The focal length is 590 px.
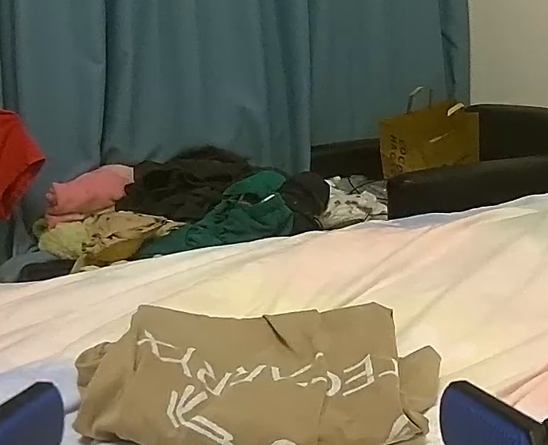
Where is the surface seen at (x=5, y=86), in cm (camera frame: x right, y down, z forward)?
(-82.4, -42.8, 164.4)

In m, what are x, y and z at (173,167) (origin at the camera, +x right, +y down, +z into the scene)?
(-0.280, -0.155, 1.614)

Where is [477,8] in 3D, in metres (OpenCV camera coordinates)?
(0.731, -0.771, 1.918)

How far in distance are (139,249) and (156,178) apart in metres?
0.27

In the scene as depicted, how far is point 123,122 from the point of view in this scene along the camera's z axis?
1.74 metres

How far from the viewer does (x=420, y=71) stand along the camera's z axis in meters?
2.00

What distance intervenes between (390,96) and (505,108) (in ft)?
1.51

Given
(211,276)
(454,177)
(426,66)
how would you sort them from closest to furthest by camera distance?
(211,276) → (454,177) → (426,66)

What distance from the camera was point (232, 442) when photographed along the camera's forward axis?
0.37m

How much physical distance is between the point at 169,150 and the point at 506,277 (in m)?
1.36

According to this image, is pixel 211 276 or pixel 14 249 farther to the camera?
pixel 14 249

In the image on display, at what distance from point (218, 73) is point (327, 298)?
1329 millimetres

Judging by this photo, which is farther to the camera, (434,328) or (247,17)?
(247,17)

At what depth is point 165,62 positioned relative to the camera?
1762mm

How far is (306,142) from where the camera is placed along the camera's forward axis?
189.0cm

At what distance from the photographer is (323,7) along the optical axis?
6.105ft

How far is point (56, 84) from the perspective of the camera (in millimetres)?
1657

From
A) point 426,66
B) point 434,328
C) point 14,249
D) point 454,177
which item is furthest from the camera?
point 426,66

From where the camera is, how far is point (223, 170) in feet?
5.44

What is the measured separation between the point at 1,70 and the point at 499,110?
1518 millimetres

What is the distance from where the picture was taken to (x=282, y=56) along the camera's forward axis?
1855mm

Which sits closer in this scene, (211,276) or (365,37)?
(211,276)

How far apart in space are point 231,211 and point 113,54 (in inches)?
26.72
